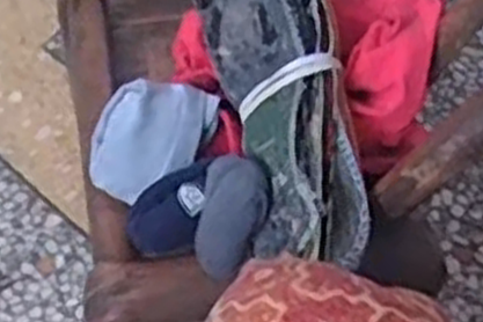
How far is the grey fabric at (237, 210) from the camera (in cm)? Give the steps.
Edge pixels: (242, 156), (222, 280)
True size ~ 8.6 cm
Size in pixels = sqrt((242 - 222)**2 + (280 - 156)**2) = 126 px
Focal length ~ 930 px
Distance from the camera = focal length * true size / size in pixels = 930 * 8.6 / 126 = 63.5 cm
